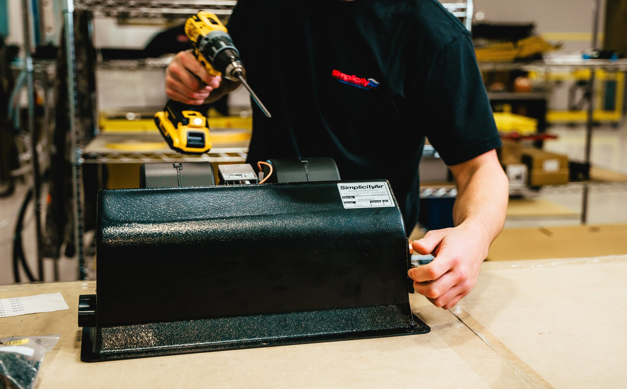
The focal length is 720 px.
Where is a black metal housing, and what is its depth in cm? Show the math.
Location: (244, 270)
Edge pixels: (99, 275), (407, 265)
Span in pixels = sqrt((407 - 99)^2 + (275 - 265)^2) = 308 px
Real span: about 39.7 cm
Distance = focal length * real span / span in pixels = 720 * 39.7 / 308 = 92.8 cm
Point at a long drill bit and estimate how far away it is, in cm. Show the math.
Location: (253, 95)
Edge pixels: (237, 72), (270, 117)
Span in pixels = sqrt((270 - 237)^2 + (117 - 72)^2) = 56 px
Real span: about 8.4 cm
Distance = focal length * real span / span in pixels = 720 * 8.4 / 56 = 108.0 cm
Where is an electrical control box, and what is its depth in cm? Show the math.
Location: (236, 174)
Edge pixels: (217, 174), (256, 174)
Span in pixels = 256 - 217 = 39 px
Real span: about 5.4 cm
Distance = focal length * real span / span in pixels = 720 * 5.4 / 39 = 99.7 cm
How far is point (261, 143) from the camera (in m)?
1.42
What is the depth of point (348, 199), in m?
0.97
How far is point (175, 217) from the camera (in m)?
0.91
